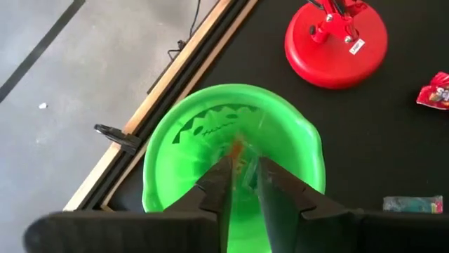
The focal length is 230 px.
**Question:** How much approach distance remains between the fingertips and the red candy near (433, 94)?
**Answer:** roughly 219 millimeters

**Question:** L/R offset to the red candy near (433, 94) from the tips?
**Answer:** right 282 millimeters

